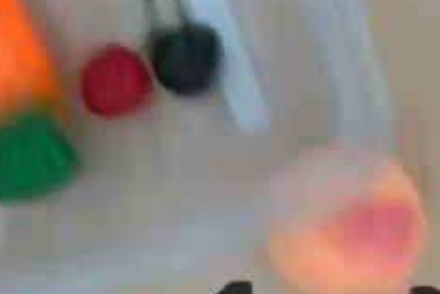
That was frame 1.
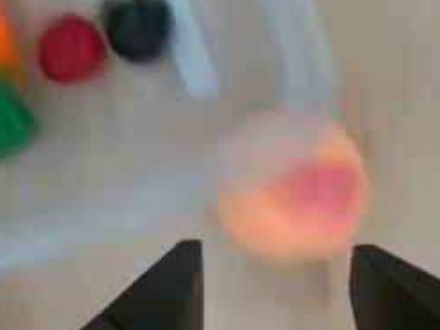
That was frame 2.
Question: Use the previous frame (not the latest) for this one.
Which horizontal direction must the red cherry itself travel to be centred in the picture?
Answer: right

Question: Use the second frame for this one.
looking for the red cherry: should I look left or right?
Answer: left

